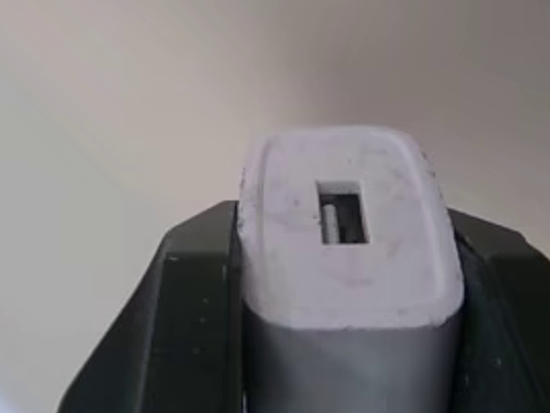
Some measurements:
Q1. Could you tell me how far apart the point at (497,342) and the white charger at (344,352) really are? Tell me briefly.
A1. Somewhere around 1.3 cm.

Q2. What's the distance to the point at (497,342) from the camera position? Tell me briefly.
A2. Around 7.0 cm.

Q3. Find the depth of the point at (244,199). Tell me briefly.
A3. Depth: 8.7 cm.

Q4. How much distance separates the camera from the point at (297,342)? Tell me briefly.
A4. Roughly 7.4 cm.

